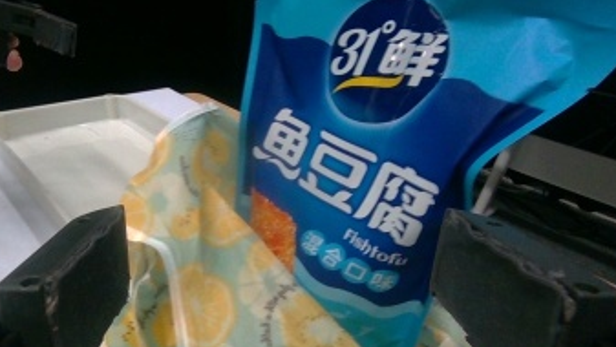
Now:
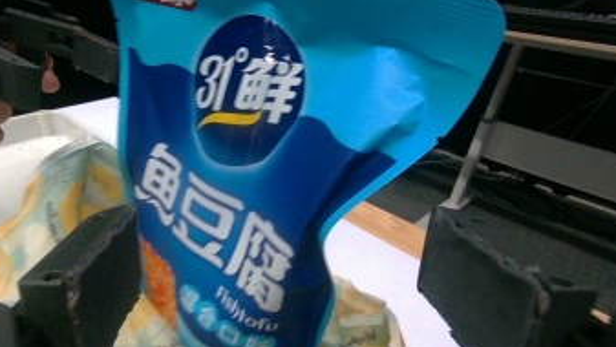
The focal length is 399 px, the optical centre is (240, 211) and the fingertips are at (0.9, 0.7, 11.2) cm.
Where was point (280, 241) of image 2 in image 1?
[424, 181]
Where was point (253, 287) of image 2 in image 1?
[389, 225]
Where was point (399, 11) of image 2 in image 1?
out of view
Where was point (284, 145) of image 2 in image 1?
[426, 102]
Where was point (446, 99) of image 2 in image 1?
[597, 58]
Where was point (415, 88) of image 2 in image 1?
[565, 50]
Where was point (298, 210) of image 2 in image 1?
[444, 155]
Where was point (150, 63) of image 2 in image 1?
[286, 35]
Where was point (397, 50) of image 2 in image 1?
[548, 19]
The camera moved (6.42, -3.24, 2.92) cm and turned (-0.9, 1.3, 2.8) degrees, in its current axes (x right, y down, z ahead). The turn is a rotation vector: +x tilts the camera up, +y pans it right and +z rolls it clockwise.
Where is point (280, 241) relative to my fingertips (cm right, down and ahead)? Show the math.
In image 1: (424, 181)
Lens distortion: small
Corrected for the turn = (424, 181) rotated by (0.9, -1.3, -2.8) degrees = (412, 166)
Shift in x = 412 - 280 = 132 px
Pixels from centre = 412 - 240 = 172 px
Depth = (focal length * move right - pixels from centre * move ahead) / shift = (399 * 6.42 - 172 * 2.92) / 132 = (2561.58 - 502.24) / 132 = 2059.34 / 132 = 15.6 cm
Right of the camera = (x - centre x) * depth / focal length = (280 - 240) * 15.6 / 399 = 1.6 cm
Down from the camera = (y - centre y) * depth / focal length = (241 - 211) * 15.6 / 399 = 1.2 cm
Offset = (right, down, depth) - fingertips = (1.6, 1.2, 15.6) - (0.9, 0.7, 11.2) = (0.7, 0.5, 4.4) cm
Would closing now pinch that exact spot? no
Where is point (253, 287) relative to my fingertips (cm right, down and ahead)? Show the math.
In image 1: (389, 225)
Lens distortion: small
Corrected for the turn = (389, 225) rotated by (0.9, -1.3, -2.8) degrees = (379, 212)
Shift in x = 379 - 253 = 126 px
Pixels from centre = 379 - 240 = 139 px
Depth = (focal length * move right - pixels from centre * move ahead) / shift = (399 * 6.42 - 139 * 2.92) / 126 = (2561.58 - 405.88) / 126 = 2155.7 / 126 = 17.1 cm
Right of the camera = (x - centre x) * depth / focal length = (253 - 240) * 17.1 / 399 = 0.6 cm
Down from the camera = (y - centre y) * depth / focal length = (287 - 211) * 17.1 / 399 = 3.3 cm
Offset = (right, down, depth) - fingertips = (0.6, 3.3, 17.1) - (0.9, 0.7, 11.2) = (-0.3, 2.6, 5.9) cm
Would closing now pinch that exact spot? no
